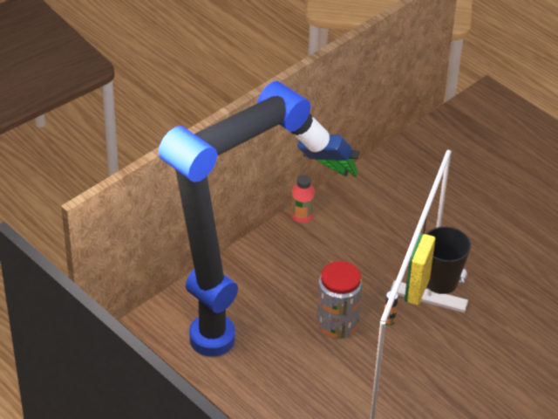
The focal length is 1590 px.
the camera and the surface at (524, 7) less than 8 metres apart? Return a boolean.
true
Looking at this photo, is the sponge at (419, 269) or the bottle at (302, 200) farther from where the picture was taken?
I'd go with the bottle.
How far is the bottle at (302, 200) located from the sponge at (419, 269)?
It comes to 0.60 metres.
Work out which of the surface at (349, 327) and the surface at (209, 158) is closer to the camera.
The surface at (209, 158) is nearer the lens.
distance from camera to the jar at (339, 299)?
It's about 3.15 metres away.
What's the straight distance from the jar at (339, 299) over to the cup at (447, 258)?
~0.24 metres
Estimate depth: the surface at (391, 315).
Estimated at 2.81 metres.
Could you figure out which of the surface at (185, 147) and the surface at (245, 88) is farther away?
Looks like the surface at (245, 88).
